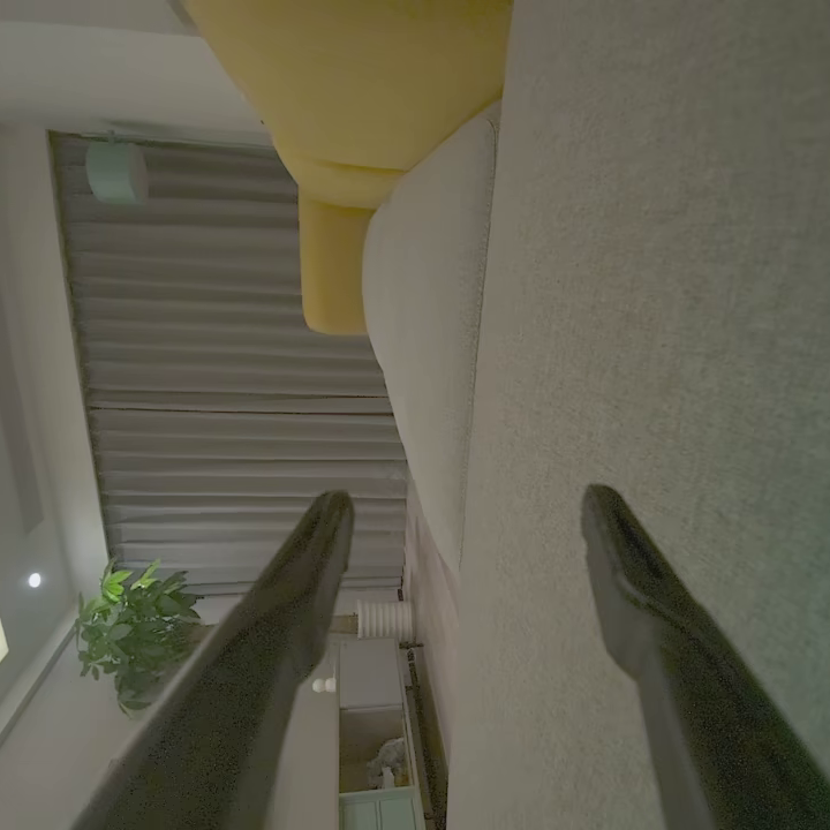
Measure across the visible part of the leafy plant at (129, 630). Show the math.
Physical size ≈ 71.7 cm
Endpoints: (93, 677), (176, 572)
Size in the image = sqrt((176 - 93)^2 + (677 - 572)^2) = 134 px
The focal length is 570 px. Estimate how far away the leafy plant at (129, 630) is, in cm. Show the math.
Depth = focal length * physical size / size in the image = 570 * 71.7 / 134 = 305.0 cm
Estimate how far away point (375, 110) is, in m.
0.814
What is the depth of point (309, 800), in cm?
266.1
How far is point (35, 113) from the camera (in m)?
2.494
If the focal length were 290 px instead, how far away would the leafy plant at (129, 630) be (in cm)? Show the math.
Depth = focal length * physical size / size in the image = 290 * 71.7 / 134 = 155.2 cm
